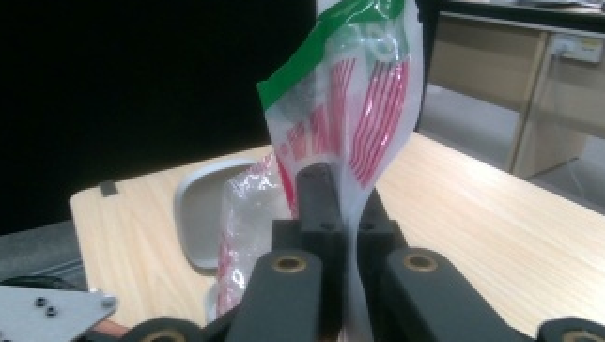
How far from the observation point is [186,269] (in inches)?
17.36

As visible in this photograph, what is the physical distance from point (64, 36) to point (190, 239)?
907 millimetres

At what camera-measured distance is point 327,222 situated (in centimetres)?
8.4

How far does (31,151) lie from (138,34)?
42.1 cm

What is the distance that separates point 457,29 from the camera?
1.888 m

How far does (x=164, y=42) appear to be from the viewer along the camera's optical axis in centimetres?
103.3

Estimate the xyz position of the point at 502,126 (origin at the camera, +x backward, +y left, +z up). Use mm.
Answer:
(-2287, -1108, 245)

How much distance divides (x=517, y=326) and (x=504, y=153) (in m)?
1.890

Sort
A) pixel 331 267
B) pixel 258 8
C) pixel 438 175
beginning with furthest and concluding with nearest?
pixel 258 8 > pixel 438 175 > pixel 331 267

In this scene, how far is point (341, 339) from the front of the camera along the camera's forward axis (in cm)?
8.4

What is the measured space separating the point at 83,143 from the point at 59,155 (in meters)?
0.071

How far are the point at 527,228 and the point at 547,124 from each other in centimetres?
151.3

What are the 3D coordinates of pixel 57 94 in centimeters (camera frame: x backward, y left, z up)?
(-99.9, 61.5, 19.1)

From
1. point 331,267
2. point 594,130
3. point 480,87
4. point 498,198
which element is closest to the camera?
point 331,267

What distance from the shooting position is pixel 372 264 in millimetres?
81

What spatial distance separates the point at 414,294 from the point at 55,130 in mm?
1190

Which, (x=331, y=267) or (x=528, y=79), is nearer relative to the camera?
(x=331, y=267)

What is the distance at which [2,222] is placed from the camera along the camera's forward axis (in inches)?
45.95

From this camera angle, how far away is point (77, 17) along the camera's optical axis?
93.7 cm

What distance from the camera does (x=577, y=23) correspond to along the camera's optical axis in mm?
1108

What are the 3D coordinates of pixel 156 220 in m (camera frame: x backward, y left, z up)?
(-0.519, 0.187, -0.064)

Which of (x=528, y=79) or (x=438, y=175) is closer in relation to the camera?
(x=438, y=175)

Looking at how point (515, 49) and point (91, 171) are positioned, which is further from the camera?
point (515, 49)
